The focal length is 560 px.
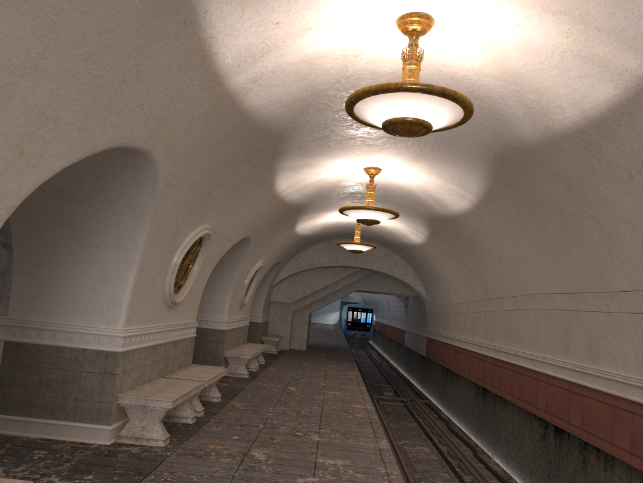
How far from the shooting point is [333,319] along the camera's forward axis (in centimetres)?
5613

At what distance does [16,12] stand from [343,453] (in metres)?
5.49

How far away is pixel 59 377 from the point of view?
6030mm

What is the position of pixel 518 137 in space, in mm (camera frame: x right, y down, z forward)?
(2145, -1129, 6048)

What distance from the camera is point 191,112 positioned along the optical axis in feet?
16.1

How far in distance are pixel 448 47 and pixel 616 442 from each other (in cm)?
477

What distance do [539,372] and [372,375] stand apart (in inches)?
653

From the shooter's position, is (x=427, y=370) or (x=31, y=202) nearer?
(x=31, y=202)

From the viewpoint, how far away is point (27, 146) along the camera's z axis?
3436 mm

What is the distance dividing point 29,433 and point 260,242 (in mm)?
6710

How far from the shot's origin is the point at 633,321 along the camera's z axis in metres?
6.02

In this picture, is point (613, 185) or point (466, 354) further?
point (466, 354)

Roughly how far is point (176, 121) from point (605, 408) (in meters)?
5.80

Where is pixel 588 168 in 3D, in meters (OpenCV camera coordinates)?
(2.67, -0.72, 5.56)

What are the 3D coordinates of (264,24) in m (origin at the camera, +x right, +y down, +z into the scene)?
(-0.43, -1.63, 4.20)

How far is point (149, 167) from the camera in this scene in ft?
17.2

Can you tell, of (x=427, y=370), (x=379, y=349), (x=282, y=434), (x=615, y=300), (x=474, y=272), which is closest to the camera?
(x=615, y=300)

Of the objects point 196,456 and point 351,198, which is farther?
point 351,198

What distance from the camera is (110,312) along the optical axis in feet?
20.0

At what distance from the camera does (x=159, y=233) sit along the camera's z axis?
6299mm

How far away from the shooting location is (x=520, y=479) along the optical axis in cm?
942

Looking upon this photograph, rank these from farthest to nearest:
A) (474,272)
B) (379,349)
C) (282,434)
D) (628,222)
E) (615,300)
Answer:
(379,349)
(474,272)
(282,434)
(615,300)
(628,222)

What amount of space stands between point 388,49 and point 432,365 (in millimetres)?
14832
